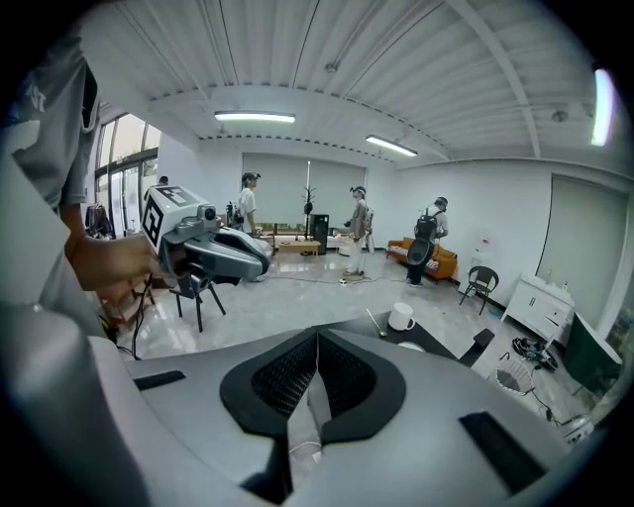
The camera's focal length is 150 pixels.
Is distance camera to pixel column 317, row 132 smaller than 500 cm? yep
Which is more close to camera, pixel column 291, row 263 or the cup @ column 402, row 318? the cup @ column 402, row 318
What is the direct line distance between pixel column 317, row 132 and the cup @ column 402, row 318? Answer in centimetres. 364.6 cm
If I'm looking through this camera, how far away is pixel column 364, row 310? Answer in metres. 1.815 m
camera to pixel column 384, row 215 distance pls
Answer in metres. 4.477 m
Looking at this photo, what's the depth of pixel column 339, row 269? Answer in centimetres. 297.7 cm
